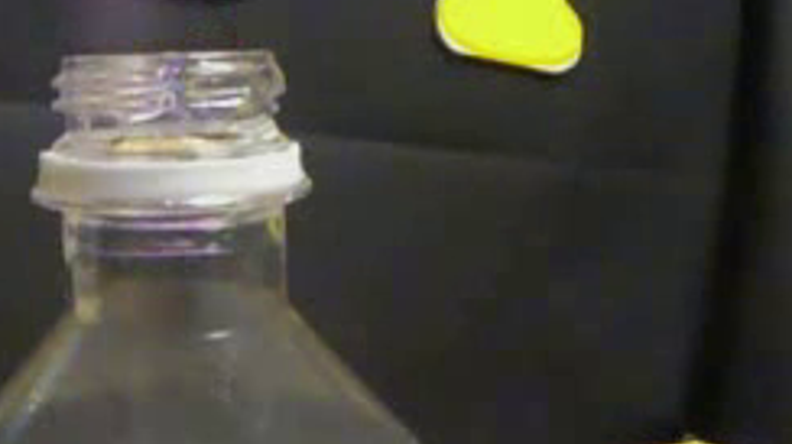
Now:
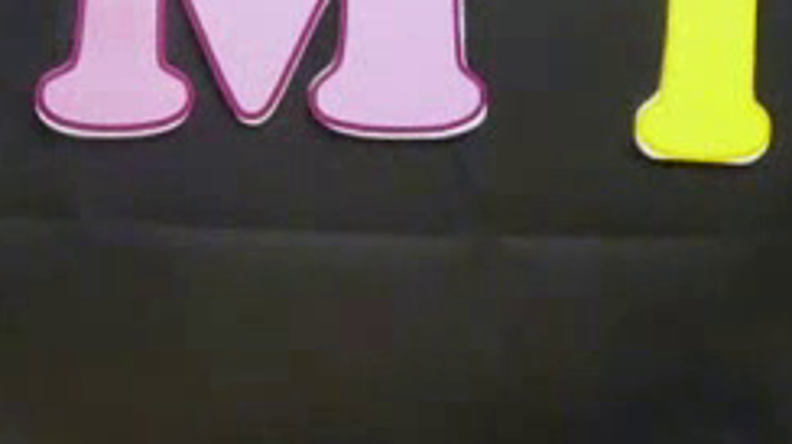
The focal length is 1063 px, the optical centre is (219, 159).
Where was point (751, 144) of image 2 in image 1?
[561, 50]
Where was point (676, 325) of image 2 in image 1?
[483, 259]
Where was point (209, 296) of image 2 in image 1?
out of view
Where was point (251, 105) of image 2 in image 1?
out of view
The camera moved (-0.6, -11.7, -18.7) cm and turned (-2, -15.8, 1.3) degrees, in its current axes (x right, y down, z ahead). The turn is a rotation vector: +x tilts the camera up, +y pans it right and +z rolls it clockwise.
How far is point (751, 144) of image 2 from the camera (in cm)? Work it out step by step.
In image 1: (561, 50)
Lens distortion: too large to triangulate
Depth ≈ 89.4 cm
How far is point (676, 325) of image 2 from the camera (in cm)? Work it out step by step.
In image 1: (483, 259)
Lens distortion: too large to triangulate
Depth ≈ 87.5 cm
